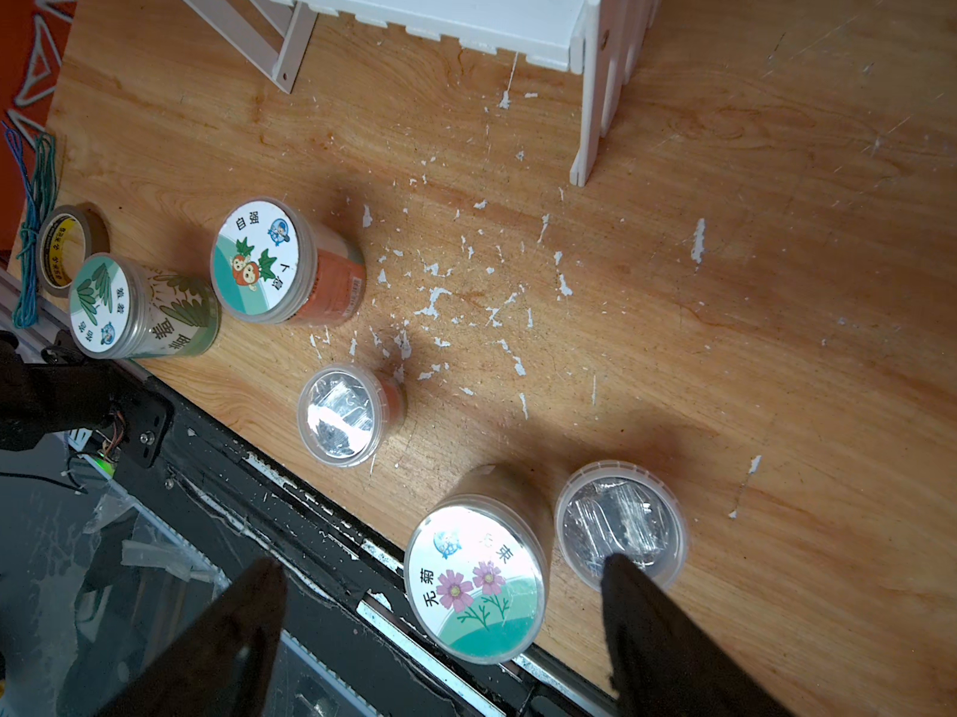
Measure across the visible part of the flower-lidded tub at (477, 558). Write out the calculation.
Physical span ≈ 8.2 cm
Edges: (405, 555), (548, 571)
Apparent span = sqrt((548 - 405)^2 + (571 - 555)^2) = 144 px
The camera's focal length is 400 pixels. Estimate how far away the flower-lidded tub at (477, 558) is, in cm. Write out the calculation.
Distance = focal length * physical span / apparent span = 400 * 8.2 / 144 = 22.8 cm
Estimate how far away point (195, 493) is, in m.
0.411
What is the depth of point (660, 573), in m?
0.221
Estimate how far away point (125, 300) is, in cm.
32.7
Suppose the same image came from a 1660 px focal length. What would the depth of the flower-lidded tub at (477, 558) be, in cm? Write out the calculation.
Distance = focal length * physical span / apparent span = 1660 * 8.2 / 144 = 94.5 cm
